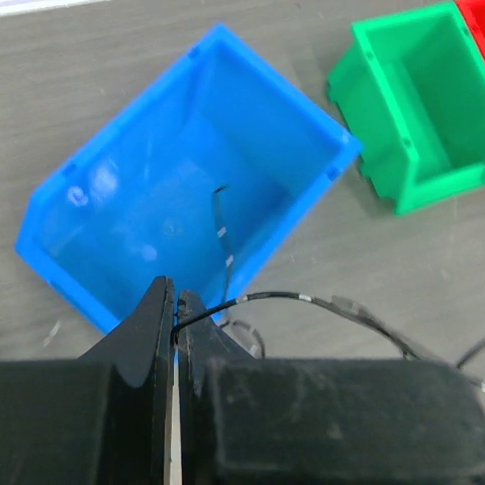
To fit around the blue bin at (221,126), the fingers should spread 6 inches.
The real-world length of the blue bin at (221,126) comes to approximately 10 inches.
The photo places the green bin at (412,86) at a depth of 19 inches.
The blue bin at (221,126) lies at roughly 17 inches from the camera.
